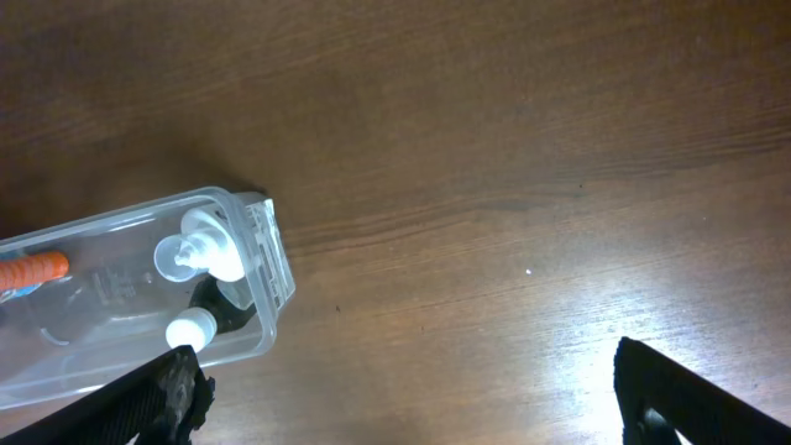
<question>How far does the bottle cap @ x=190, y=331 sit to either side of the jaws (inches)?</question>
<answer>5.7 to the left</answer>
<question>How far are you from the orange tube? Measure from the fingertips. (Unit: inches)</question>
<answer>17.1</answer>
<question>How far in front of the tool tip does the bottle cap @ x=190, y=331 sit along the approach axis, ignoring sideways offset (inches)?</question>
<answer>6.1</answer>
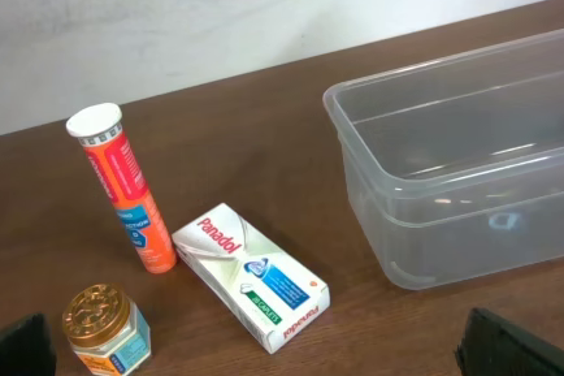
<question>How far does the little gold-lidded jar sit to either side of the jaws (inches)?</question>
<answer>3.5 to the left</answer>
<question>How far are you from the slim orange tube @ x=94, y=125? Measure from the fingertips. (Unit: inches)</question>
<answer>7.9</answer>
<question>How far in front of the tool tip does the little gold-lidded jar sit along the approach axis, ignoring sideways offset (inches)?</question>
<answer>4.4</answer>
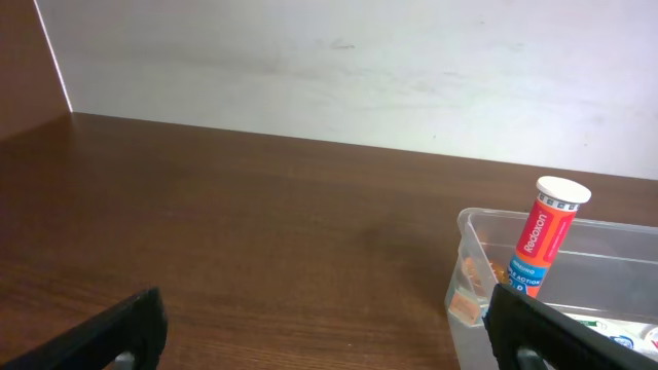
<question>How far does the container @ x=599, y=284 sit to either side of the jaws (inches)?</question>
<answer>10.0 to the right</answer>
<question>How far in front of the tool tip does the container @ x=599, y=284 sit along the approach axis, ignoring sideways offset (inches)?</question>
<answer>6.6</answer>
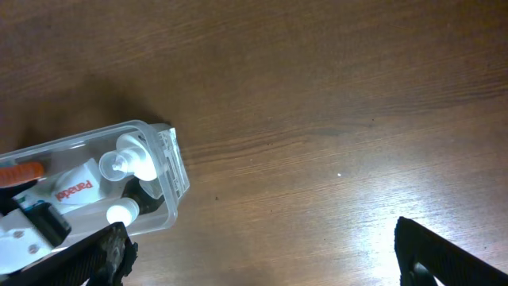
<question>How far does the container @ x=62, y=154 sit to either side of the jaws (inches)?</question>
<answer>12.0 to the left</answer>
<question>How far in front of the tool tip does the container sit along the approach axis, ignoring sideways offset (inches)?</question>
<answer>11.3</answer>
